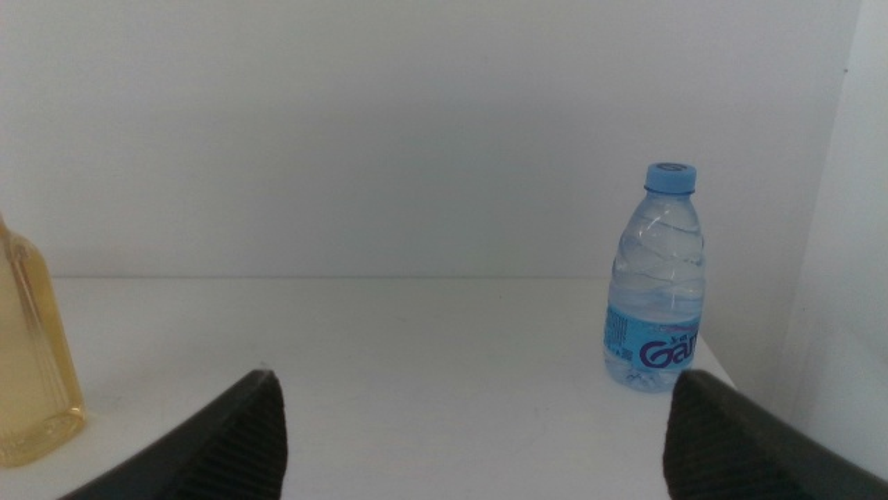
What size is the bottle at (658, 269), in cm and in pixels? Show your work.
True span ≈ 16.5 cm
Endpoints: (644, 391), (672, 163)
Apparent span = √((672 − 644)² + (391 − 163)²) = 230 px
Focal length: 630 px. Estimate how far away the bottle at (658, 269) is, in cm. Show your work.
Distance = focal length × true span / apparent span = 630 × 16.5 / 230 = 45.2 cm
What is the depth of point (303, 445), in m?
0.404
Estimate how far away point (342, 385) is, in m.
0.468
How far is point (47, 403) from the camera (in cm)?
40.4
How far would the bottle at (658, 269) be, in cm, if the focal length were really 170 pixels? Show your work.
Distance = focal length × true span / apparent span = 170 × 16.5 / 230 = 12.2 cm
